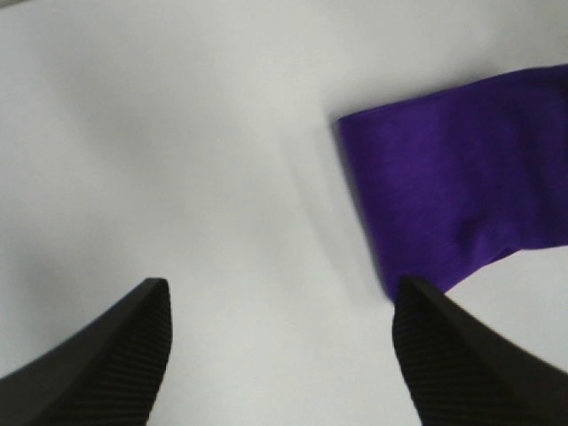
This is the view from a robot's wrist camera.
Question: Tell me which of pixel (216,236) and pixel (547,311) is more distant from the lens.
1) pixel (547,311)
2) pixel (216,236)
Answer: 1

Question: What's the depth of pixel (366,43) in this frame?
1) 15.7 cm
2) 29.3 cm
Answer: 2

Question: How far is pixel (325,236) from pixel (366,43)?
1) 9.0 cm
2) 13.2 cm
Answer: 2

